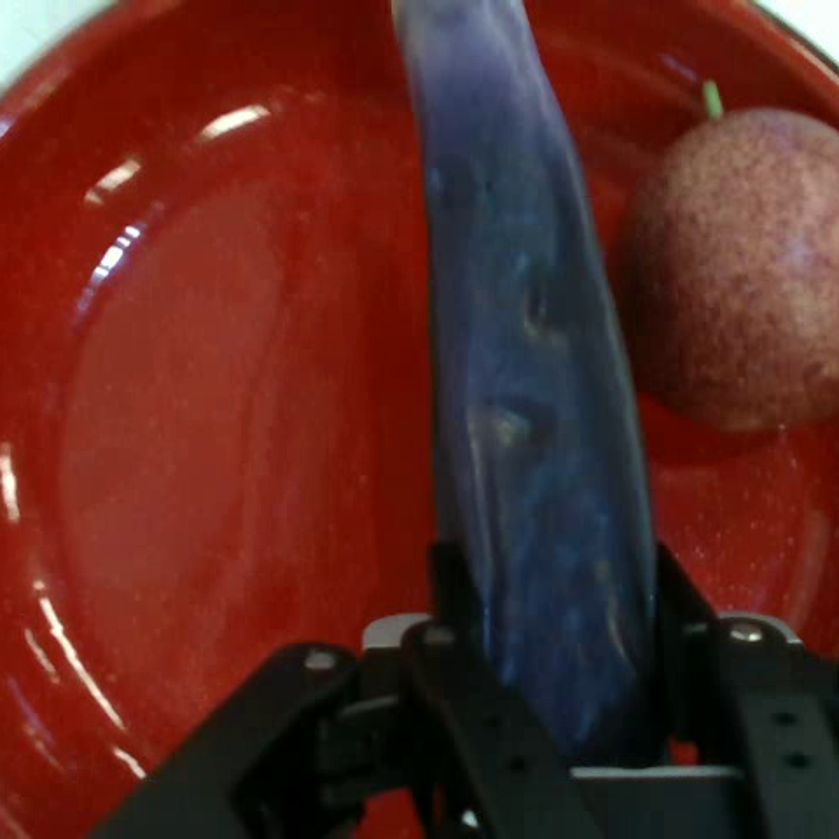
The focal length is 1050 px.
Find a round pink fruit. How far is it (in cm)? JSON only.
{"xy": [755, 268], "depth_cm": 20.1}
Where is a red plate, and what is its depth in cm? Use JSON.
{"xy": [9, 457], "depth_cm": 25.6}
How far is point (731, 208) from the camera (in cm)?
20.6
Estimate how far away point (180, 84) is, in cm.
26.7
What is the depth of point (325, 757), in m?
0.130
